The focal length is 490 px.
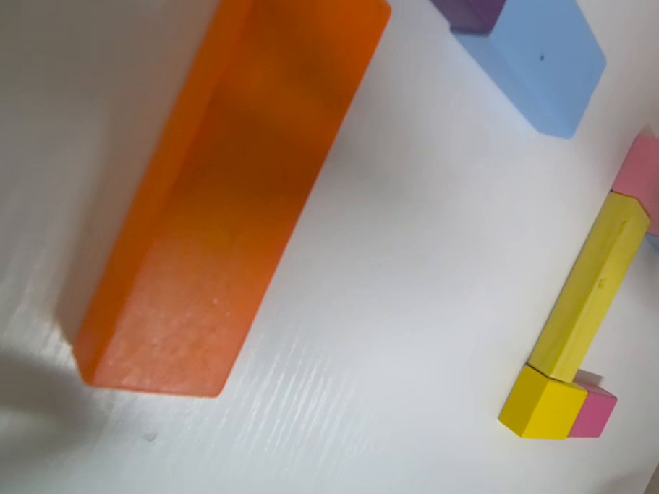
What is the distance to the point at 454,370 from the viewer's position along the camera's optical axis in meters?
0.190

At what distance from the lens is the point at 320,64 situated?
0.326 feet

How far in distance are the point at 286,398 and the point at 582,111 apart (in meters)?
0.130

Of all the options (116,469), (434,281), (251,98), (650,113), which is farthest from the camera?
(650,113)

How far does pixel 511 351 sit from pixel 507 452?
6.9cm

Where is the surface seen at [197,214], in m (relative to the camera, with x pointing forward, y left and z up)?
(0.096, 0.024, 0.006)

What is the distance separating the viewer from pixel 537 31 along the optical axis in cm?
13.1

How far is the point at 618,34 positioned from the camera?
0.592ft

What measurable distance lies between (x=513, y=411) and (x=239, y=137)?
19.2cm

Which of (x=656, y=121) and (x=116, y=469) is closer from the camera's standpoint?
(x=116, y=469)

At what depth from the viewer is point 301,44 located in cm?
9.6

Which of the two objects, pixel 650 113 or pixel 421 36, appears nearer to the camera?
pixel 421 36

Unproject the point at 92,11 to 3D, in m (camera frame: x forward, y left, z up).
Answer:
(0.089, 0.039, 0.037)

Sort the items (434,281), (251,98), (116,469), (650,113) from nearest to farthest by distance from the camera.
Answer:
1. (251,98)
2. (116,469)
3. (434,281)
4. (650,113)

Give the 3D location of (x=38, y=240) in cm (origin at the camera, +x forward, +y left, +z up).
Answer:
(9.5, 5.1, 0.1)

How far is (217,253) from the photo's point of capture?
0.101 m

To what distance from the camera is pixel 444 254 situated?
0.532 ft

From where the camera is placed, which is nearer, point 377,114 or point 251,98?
point 251,98

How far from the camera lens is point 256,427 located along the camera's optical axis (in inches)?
5.45

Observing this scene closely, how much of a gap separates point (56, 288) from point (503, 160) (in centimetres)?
13.5

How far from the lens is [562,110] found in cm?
15.0

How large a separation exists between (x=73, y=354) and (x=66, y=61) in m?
0.052

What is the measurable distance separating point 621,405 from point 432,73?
0.335 meters
